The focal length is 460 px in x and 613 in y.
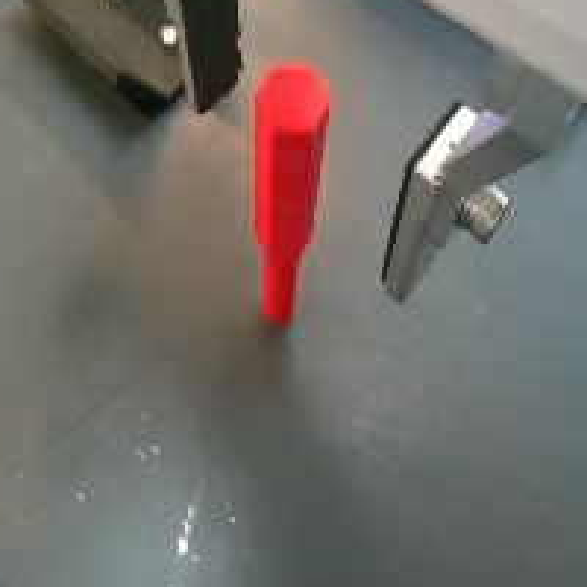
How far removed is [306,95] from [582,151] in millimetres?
217

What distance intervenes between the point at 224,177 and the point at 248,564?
5.68 inches

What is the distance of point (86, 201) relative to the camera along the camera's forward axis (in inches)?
9.20

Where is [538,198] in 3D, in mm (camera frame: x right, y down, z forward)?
(135, -40, 256)

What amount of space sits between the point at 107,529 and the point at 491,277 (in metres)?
0.197

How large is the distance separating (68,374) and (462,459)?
0.173 metres

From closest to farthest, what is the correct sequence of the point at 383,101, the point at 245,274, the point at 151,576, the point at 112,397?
the point at 151,576, the point at 112,397, the point at 245,274, the point at 383,101

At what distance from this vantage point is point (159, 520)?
18.1 centimetres

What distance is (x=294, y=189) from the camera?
14.5 cm

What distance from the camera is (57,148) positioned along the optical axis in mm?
245

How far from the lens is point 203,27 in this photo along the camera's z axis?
0.498 ft

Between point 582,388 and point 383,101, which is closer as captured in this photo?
point 582,388

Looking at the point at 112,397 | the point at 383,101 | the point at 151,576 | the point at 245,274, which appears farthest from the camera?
the point at 383,101

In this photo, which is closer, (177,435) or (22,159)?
(177,435)

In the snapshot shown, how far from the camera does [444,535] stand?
0.188 meters

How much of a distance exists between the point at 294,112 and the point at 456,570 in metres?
0.145

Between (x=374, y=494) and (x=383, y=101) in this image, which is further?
(x=383, y=101)

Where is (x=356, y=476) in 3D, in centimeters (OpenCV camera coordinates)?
(2.6, 5.7, 19.3)

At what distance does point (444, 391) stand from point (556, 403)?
51 millimetres

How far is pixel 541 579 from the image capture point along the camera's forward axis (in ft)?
0.605

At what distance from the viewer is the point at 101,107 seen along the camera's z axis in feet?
0.850

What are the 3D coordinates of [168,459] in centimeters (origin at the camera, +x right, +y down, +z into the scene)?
(-5.2, 5.1, 19.0)

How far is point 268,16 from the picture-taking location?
29.8cm
